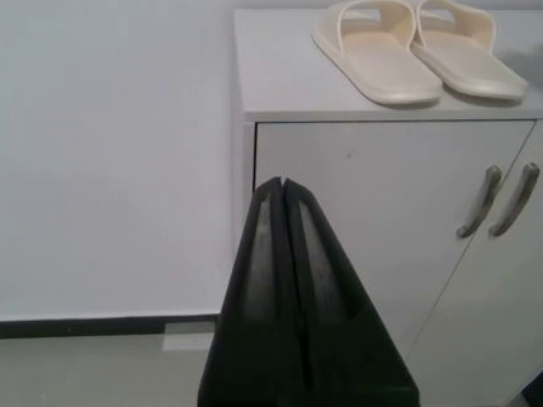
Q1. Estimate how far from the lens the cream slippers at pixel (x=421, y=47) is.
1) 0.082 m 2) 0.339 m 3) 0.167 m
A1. 2)

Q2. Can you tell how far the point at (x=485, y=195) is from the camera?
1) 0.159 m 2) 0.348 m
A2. 2)

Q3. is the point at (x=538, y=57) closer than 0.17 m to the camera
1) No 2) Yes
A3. 1)

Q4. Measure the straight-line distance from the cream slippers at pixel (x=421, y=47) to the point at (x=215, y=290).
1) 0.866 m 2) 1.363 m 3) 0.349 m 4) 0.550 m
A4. 4)

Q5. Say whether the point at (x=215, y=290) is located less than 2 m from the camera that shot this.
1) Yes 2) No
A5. 1)

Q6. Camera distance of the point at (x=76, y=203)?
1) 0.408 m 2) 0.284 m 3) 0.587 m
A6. 3)

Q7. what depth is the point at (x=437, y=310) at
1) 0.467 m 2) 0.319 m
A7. 1)

